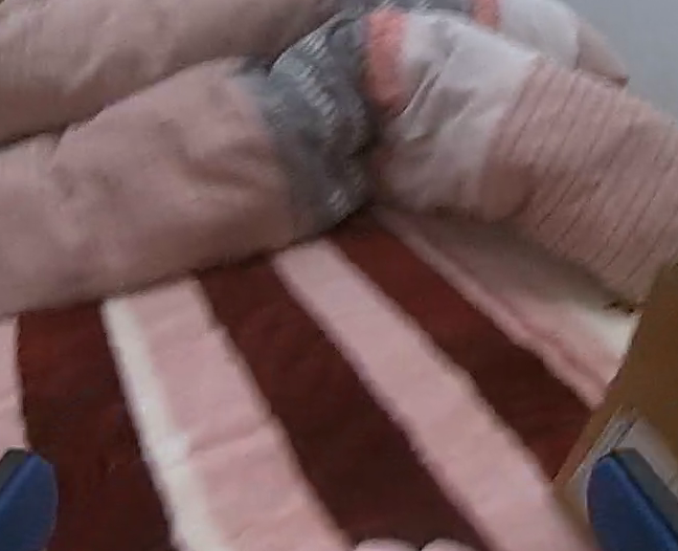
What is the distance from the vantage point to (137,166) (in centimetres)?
49.1

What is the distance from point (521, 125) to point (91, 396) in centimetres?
38.2

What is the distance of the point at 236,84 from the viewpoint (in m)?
0.528

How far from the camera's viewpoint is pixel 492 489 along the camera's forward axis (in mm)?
358

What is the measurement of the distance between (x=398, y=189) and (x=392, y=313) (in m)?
0.164

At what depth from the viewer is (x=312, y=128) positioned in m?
0.532

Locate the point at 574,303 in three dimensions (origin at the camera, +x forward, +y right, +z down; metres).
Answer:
(0.537, 0.206, 0.025)

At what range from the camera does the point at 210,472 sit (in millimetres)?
355

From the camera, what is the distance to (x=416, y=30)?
563 mm

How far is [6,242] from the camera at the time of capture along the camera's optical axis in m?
0.462

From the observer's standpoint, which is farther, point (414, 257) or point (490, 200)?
point (414, 257)

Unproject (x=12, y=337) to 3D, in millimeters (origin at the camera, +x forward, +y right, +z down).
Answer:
(448, -251, 48)

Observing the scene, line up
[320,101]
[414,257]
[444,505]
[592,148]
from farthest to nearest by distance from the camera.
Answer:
1. [414,257]
2. [320,101]
3. [592,148]
4. [444,505]

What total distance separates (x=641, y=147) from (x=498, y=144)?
0.126 m

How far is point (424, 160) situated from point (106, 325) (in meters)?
0.309

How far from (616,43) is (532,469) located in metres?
2.365

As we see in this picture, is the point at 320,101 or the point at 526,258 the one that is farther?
the point at 526,258

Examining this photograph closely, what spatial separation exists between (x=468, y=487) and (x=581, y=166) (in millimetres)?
275

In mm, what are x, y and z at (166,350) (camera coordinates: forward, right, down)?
(446, -123, 54)

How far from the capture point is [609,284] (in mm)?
530

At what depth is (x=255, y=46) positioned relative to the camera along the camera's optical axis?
0.570m

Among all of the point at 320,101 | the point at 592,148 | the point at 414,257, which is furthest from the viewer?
the point at 414,257
